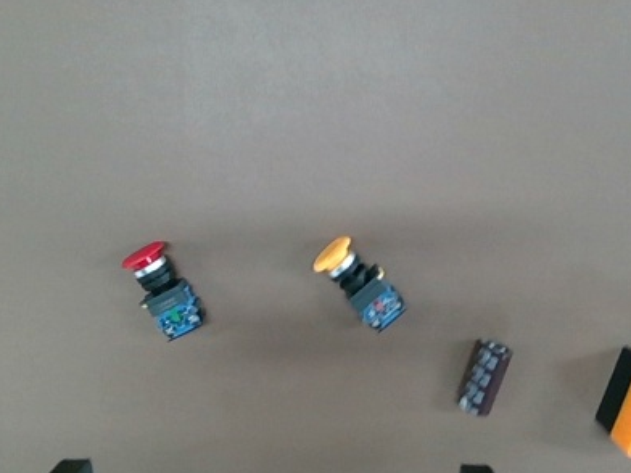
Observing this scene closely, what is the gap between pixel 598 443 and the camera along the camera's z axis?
1.859 ft

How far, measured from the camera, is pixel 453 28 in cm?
50.3

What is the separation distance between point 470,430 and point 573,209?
218mm

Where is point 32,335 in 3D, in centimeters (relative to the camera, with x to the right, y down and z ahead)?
(-24.7, 8.7, 54.4)

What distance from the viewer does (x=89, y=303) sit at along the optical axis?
540mm

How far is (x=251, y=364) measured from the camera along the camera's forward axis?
55.0cm

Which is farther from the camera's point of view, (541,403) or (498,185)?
(541,403)

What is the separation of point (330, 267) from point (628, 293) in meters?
0.267

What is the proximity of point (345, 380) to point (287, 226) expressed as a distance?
148 millimetres

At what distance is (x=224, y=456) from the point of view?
0.565m

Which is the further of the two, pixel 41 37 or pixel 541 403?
pixel 541 403

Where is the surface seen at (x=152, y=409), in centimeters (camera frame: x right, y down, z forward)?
(-14.7, 15.6, 55.7)

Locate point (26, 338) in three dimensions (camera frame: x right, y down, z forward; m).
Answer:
(-0.253, 0.090, 0.544)

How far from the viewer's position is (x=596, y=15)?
502mm

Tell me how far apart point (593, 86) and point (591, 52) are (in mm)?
27

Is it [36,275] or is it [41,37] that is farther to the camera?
[36,275]

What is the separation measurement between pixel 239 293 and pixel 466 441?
248 mm

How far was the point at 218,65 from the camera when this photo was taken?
0.507m

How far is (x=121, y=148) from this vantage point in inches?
20.37

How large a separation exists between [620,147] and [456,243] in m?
0.159

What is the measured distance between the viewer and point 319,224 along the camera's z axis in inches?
20.85
